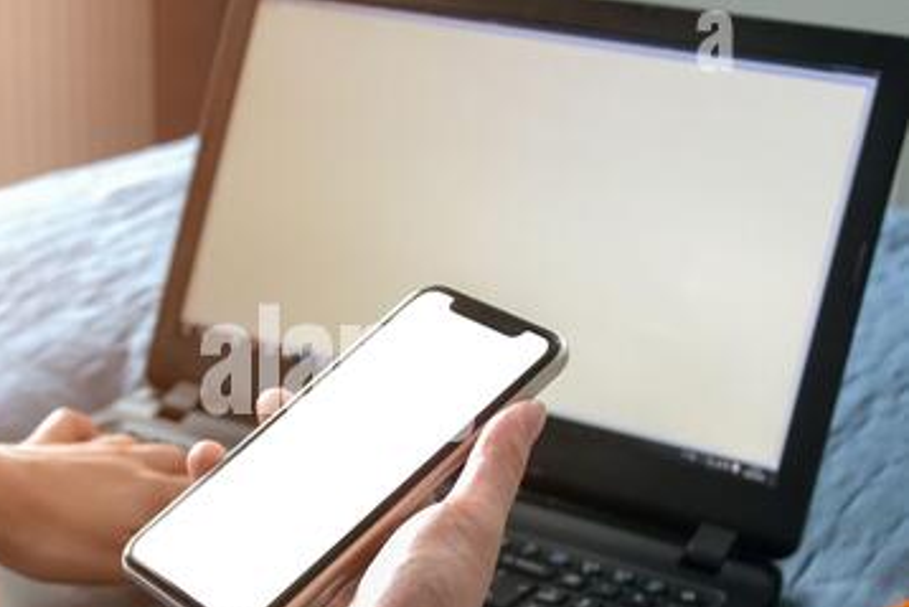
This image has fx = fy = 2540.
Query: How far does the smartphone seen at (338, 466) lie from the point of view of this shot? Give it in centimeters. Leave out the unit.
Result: 72.8
